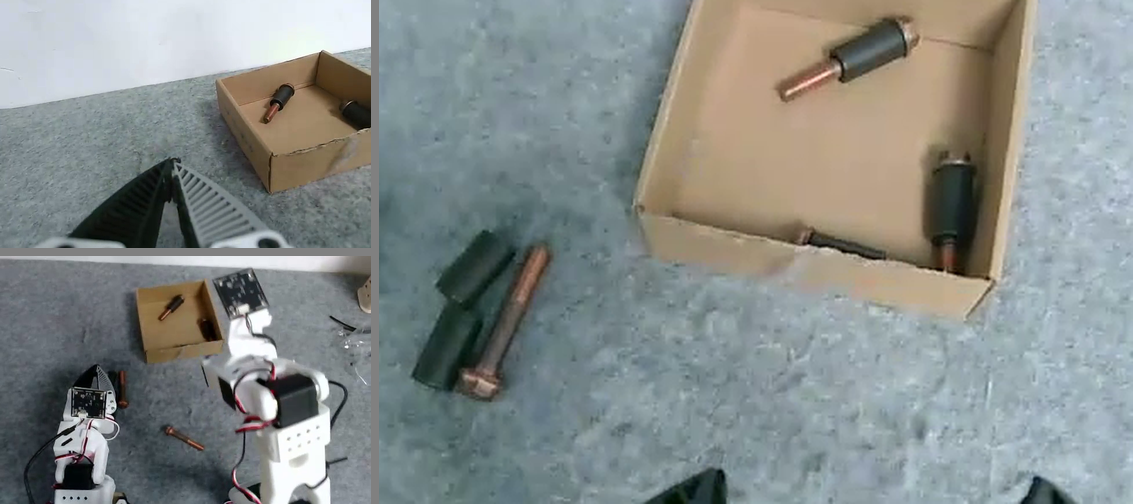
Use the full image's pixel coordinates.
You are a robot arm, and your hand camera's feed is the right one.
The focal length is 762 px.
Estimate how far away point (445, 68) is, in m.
0.383
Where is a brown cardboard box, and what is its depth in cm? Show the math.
Pixel: (801, 263)
Opposite edges: (666, 85), (1019, 156)
Size in the image = sqrt((1019 - 666)^2 + (156 - 85)^2) = 360 px
Physical size: about 15.1 cm
Distance = focal length * physical size / size in the image = 762 * 15.1 / 360 = 32.0 cm
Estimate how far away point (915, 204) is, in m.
0.366
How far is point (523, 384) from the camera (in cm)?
33.9
